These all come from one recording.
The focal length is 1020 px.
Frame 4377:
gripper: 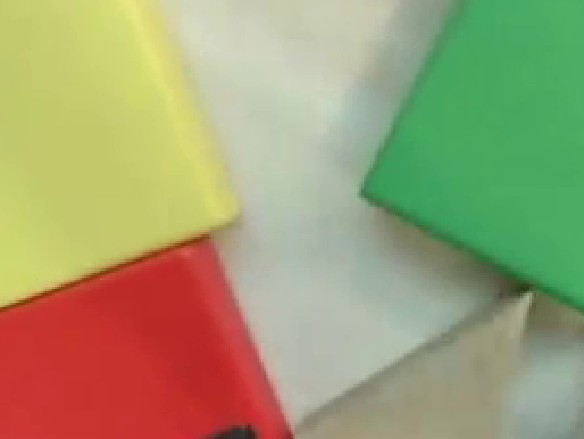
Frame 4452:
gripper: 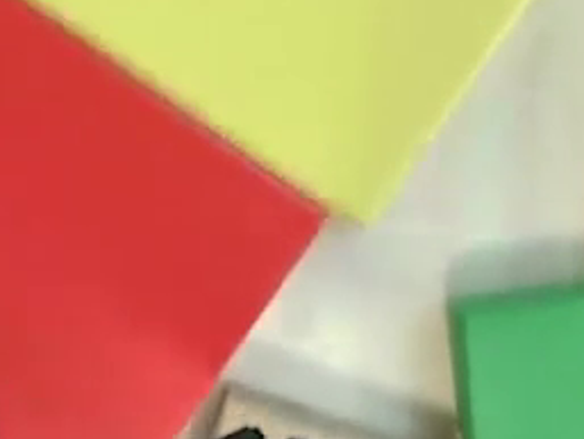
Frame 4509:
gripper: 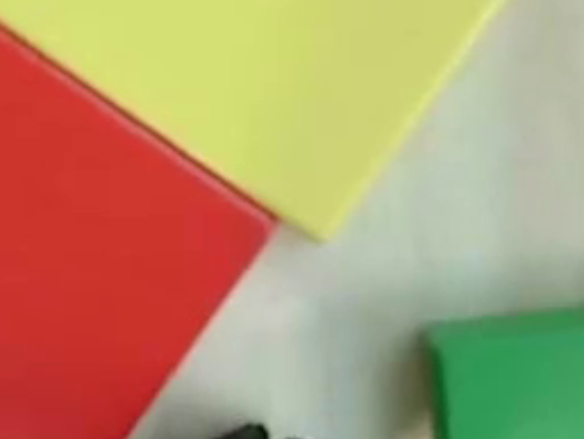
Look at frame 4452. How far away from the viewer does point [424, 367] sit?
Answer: 142 millimeters
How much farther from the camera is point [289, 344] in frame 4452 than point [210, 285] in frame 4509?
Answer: 33 millimeters
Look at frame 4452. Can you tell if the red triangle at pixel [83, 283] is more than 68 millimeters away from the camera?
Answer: Yes
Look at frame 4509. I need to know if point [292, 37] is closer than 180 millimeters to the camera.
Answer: Yes
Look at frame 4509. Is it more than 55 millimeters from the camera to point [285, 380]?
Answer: Yes
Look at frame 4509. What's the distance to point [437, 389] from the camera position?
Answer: 111 millimeters
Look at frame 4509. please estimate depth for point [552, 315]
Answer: 113 millimeters
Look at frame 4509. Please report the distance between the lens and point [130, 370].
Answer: 110 millimeters
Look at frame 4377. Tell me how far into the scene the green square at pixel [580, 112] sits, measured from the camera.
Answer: 110 millimeters
